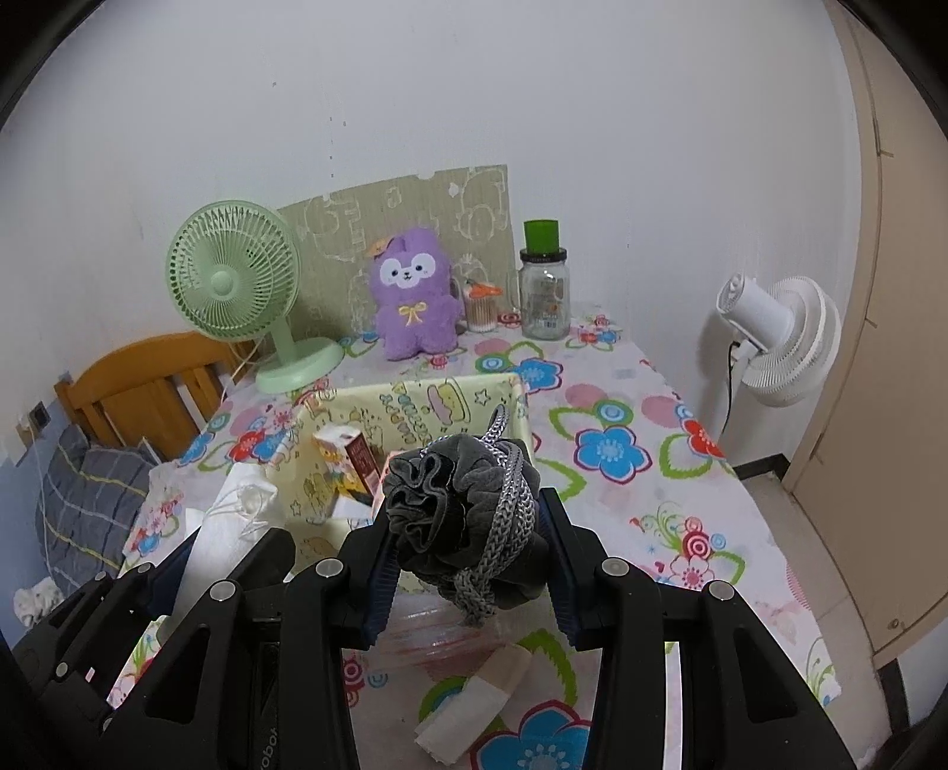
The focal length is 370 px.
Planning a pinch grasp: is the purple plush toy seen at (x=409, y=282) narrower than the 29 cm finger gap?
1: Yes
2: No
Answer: 1: Yes
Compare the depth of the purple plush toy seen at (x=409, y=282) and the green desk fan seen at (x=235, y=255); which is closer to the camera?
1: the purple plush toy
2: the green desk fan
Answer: 2: the green desk fan
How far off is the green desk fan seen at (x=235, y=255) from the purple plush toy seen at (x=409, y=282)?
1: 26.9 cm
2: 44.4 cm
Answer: 1: 26.9 cm
